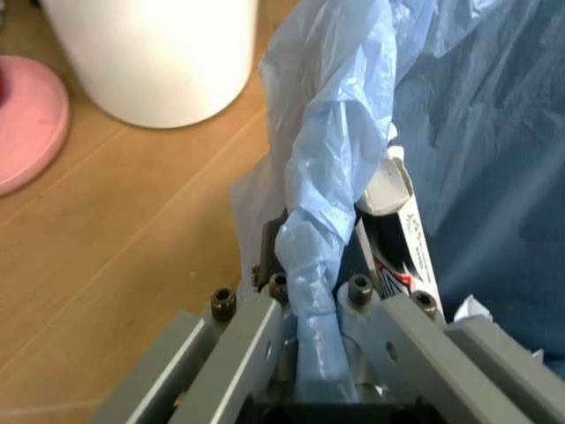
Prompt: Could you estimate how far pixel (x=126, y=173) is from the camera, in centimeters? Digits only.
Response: 46.3

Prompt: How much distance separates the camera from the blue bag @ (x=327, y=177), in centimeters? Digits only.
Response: 9.9

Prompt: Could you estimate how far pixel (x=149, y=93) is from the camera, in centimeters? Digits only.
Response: 45.0

